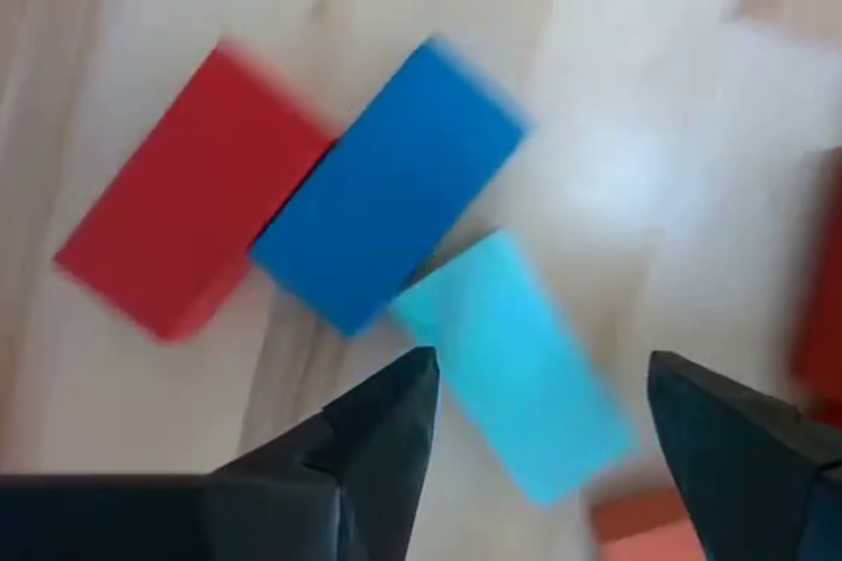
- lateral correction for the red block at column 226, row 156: left
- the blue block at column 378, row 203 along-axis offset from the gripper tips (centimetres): 1
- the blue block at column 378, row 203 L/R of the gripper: left
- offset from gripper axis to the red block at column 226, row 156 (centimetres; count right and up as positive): -7, 4
